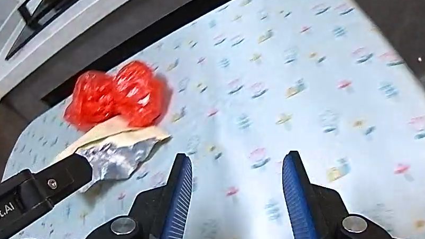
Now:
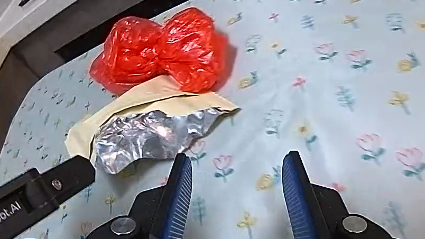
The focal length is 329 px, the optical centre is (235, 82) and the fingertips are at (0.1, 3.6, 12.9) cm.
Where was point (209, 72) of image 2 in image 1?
[147, 111]
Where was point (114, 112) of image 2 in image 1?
[80, 145]
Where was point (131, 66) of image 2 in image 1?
[93, 111]
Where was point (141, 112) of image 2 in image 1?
[99, 144]
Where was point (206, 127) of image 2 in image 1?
[147, 153]
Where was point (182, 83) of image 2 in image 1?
[129, 121]
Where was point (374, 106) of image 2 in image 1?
[266, 128]
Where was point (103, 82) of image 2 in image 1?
[75, 124]
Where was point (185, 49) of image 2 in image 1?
[130, 95]
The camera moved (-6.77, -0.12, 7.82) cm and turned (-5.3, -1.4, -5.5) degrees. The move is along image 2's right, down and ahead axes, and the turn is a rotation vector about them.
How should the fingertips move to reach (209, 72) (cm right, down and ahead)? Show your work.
In image 1: (147, 111)
Lens distortion: small
With the camera's turn undone = (147, 111) rotated by (5.3, 1.4, 5.5) degrees = (155, 72)
Disparity in x = 155 - 209 = -54 px
Pixels from centre = 155 - 235 = -80 px
Depth = (focal length · move right - pixels from centre · move ahead) / disparity = (329 · (-6.77) - (-80) · 7.82) / (-54) = (-2227.33 - (-625.6)) / (-54) = -1601.73 / (-54) = 29.7 cm
Right of the camera = (x - centre x) · depth / focal length = (209 - 235) · 29.7 / 329 = -2.3 cm
Down from the camera = (y - centre y) · depth / focal length = (72 - 82) · 29.7 / 329 = -0.9 cm
From the fingertips = (right, down, depth) - fingertips = (-2.3, -0.9, 29.7) - (0.1, 3.6, 12.9) = (-2.4, -4.5, 16.8) cm
Between the fingers? no
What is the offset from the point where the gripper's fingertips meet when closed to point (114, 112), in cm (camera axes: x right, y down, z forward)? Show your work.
In image 1: (80, 145)
Lens distortion: too large to triangulate
Depth ≈ 26.0 cm
Right of the camera ≈ -10.1 cm
Down from the camera ≈ 2.5 cm
From the fingertips = (right, down, depth) - fingertips = (-10.1, 2.5, 26.0) - (0.1, 3.6, 12.9) = (-10.2, -1.1, 13.1) cm
Between the fingers? no
